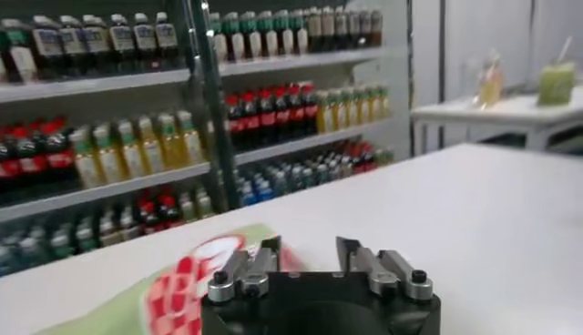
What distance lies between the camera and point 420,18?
2397 millimetres

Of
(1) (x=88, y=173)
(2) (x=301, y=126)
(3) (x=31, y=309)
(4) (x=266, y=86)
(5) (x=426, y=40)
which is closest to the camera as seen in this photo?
(3) (x=31, y=309)

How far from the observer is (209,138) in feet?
3.603

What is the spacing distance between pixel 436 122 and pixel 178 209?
1.143 meters

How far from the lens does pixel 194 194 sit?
4.271 ft

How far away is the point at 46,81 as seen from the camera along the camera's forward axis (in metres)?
0.938

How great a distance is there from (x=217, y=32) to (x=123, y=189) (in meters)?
0.677

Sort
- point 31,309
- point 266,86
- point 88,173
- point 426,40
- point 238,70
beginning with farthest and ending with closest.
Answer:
point 426,40, point 266,86, point 238,70, point 88,173, point 31,309

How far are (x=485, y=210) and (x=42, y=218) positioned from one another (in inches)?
56.85

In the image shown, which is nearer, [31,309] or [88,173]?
[31,309]

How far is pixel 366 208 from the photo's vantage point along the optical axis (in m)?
0.482

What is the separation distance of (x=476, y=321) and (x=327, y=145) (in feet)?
4.599

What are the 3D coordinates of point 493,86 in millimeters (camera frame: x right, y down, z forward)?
(779, -330, 1151)

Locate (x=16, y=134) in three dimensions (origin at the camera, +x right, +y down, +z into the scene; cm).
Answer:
(-86.4, -12.0, 93.7)

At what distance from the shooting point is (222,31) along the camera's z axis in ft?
3.792

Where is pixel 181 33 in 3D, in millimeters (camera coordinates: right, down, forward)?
(-384, -485, 1043)

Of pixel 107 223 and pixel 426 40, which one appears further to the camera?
pixel 426 40

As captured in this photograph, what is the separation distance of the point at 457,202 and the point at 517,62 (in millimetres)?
3473

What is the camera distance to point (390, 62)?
1502 mm

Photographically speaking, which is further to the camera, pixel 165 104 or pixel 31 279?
pixel 165 104

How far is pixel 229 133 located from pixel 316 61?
20.95 inches

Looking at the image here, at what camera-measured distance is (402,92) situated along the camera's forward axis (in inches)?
58.37

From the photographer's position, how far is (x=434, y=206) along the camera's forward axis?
1.521ft
